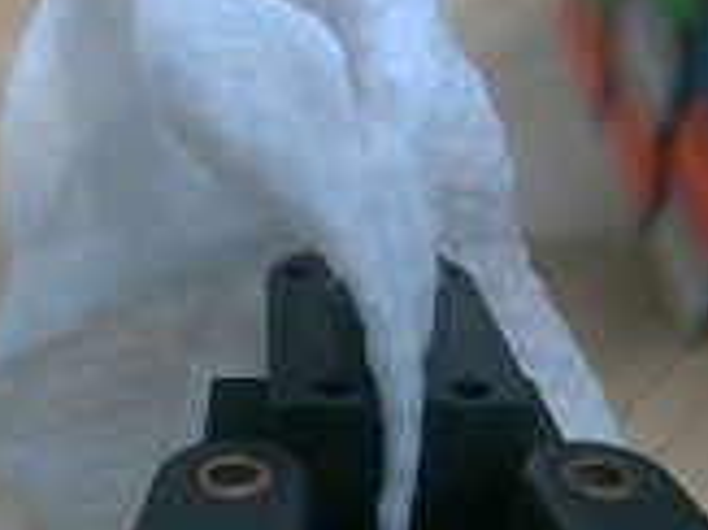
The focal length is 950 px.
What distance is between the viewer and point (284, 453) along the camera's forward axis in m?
0.074

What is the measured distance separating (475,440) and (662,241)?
0.064m

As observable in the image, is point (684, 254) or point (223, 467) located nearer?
point (223, 467)

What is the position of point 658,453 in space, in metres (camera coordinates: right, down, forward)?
(0.047, 0.030, 0.151)

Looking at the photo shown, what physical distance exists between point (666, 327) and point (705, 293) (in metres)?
0.043

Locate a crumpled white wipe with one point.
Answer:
(223, 128)

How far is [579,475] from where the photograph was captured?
7.3 cm

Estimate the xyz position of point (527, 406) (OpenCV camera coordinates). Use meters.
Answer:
(0.014, 0.011, 0.078)

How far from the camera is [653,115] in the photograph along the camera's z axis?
12.1 centimetres

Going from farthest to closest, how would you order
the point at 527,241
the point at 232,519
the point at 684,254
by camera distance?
1. the point at 527,241
2. the point at 684,254
3. the point at 232,519

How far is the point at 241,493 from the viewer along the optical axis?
0.227 ft

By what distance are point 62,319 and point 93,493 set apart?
0.025 m

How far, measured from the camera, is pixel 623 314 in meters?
0.163

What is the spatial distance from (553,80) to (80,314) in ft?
0.348

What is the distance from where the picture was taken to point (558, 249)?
16.9cm

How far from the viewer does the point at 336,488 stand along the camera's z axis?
7.9cm

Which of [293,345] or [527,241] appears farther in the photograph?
[527,241]

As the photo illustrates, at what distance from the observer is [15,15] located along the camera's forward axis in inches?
7.54
